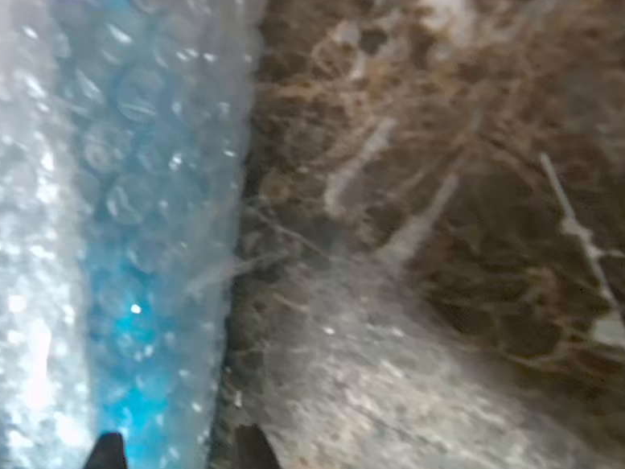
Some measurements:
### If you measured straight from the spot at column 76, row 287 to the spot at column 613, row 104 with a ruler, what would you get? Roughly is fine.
The straight-line distance between the spot at column 76, row 287 and the spot at column 613, row 104 is 4 inches.

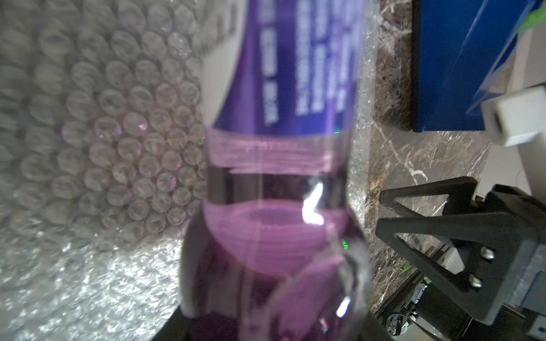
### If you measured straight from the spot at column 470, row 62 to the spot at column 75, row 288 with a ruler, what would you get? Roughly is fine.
The straight-line distance between the spot at column 470, row 62 and the spot at column 75, row 288 is 12 inches.

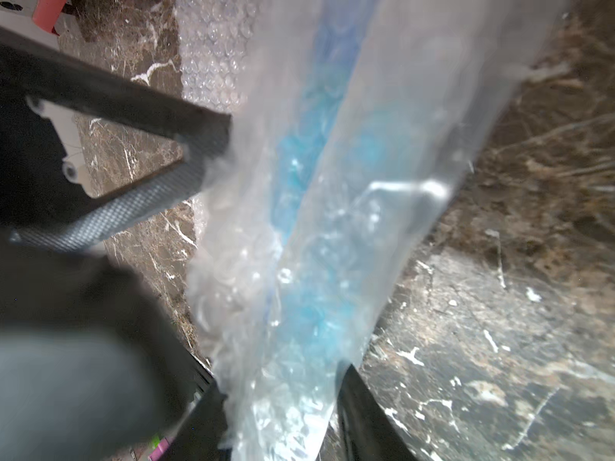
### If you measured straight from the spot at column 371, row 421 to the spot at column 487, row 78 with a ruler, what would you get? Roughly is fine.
The straight-line distance between the spot at column 371, row 421 and the spot at column 487, row 78 is 5 inches.

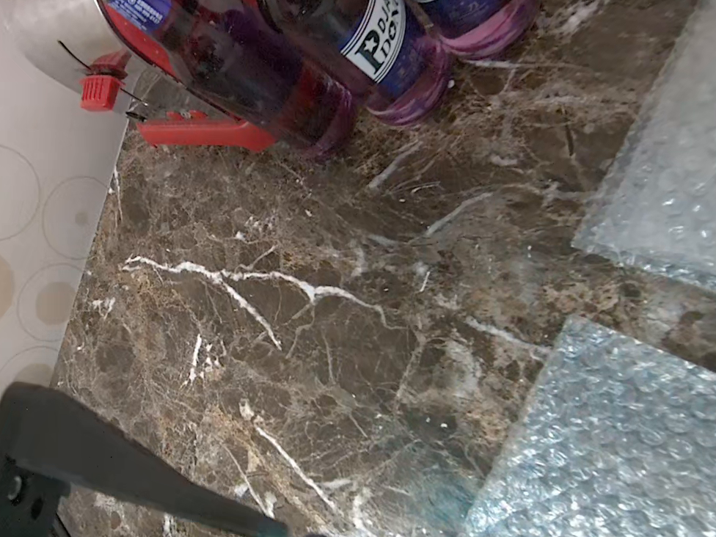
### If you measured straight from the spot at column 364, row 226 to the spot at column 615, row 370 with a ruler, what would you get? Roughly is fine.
The straight-line distance between the spot at column 364, row 226 and the spot at column 615, row 370 is 6 inches.

